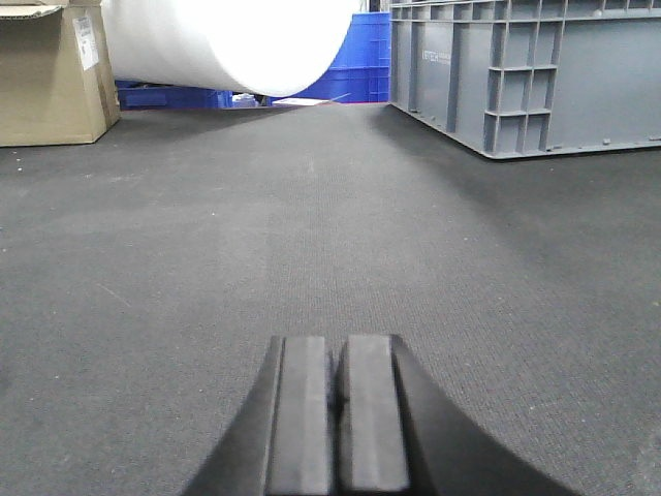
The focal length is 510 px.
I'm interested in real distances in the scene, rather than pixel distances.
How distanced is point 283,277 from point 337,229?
0.116 metres

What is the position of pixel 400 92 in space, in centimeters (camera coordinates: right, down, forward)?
(15.7, -31.1, 115.1)

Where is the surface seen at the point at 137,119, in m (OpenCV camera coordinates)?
(-0.436, -0.254, 1.169)

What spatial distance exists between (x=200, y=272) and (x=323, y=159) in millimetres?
395

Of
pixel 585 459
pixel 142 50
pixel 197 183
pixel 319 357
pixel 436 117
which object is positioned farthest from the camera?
pixel 142 50

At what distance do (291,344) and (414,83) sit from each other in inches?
40.10

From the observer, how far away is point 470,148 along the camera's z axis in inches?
31.68

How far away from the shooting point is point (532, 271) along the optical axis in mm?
458

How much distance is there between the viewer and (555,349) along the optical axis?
0.355 metres

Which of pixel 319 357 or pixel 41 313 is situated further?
pixel 41 313

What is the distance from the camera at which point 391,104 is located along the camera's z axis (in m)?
1.231

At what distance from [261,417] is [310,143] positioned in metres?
0.864

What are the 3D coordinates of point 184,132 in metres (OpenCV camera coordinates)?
(-0.292, -0.197, 1.029)

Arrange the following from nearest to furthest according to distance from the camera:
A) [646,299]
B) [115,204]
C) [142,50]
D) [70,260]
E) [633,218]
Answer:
1. [646,299]
2. [70,260]
3. [633,218]
4. [115,204]
5. [142,50]

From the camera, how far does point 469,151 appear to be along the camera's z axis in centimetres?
82.0

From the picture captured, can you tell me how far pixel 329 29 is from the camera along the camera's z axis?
123.2 cm

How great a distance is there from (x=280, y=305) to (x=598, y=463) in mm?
242

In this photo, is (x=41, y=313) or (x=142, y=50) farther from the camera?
(x=142, y=50)

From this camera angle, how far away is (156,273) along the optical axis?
1.569ft

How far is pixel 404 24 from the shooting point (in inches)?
42.91

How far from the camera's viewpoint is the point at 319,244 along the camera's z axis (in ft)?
1.724

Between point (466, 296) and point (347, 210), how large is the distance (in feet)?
0.737

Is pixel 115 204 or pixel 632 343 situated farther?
pixel 115 204
